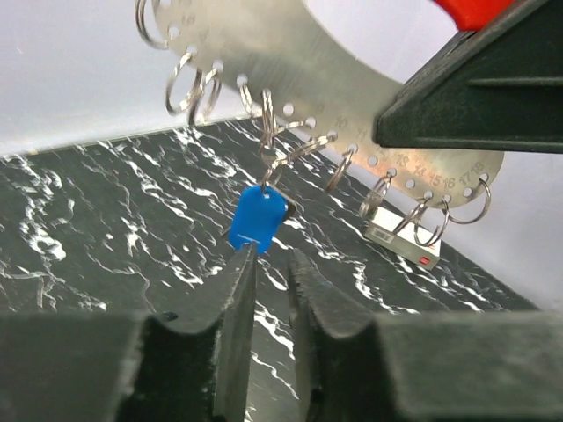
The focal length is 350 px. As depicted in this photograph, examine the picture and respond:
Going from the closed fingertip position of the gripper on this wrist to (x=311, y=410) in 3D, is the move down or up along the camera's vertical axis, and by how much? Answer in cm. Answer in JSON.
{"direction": "down", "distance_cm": 2.5}

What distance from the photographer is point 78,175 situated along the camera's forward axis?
0.474 meters

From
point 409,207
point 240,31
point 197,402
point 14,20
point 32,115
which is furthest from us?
point 409,207

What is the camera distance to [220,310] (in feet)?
0.269

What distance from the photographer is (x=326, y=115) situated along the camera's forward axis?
13.2 cm

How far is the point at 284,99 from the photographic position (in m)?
0.129

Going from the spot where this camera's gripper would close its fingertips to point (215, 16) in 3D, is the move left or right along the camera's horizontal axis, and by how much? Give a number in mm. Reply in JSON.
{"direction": "left", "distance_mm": 19}

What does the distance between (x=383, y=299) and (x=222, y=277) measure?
40.8cm

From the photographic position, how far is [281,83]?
0.415ft

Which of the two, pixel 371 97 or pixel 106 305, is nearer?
pixel 371 97

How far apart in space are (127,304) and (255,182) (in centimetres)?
30.5

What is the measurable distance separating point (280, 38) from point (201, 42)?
0.090 feet

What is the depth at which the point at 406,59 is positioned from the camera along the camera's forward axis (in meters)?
0.627

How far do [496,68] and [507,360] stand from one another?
0.124 metres

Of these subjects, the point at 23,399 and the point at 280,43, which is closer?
the point at 23,399

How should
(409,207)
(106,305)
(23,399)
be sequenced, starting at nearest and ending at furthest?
(23,399)
(106,305)
(409,207)

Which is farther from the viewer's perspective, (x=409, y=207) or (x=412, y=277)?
(x=409, y=207)

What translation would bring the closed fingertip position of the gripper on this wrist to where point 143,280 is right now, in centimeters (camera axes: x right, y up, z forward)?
(-14.3, -5.5, 23.0)

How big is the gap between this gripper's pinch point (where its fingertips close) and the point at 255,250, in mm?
7

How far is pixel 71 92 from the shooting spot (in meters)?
0.502

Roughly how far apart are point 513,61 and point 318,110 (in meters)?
0.069

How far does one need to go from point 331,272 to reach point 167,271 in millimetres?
217

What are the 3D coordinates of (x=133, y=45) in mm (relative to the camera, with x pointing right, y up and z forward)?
(-219, 260, 527)

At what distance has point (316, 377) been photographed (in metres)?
0.067

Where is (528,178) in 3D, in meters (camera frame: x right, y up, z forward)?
(0.412, 0.056, 0.554)

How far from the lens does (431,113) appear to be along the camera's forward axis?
0.418ft

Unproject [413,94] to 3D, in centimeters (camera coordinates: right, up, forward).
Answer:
(5.1, 4.4, 12.6)
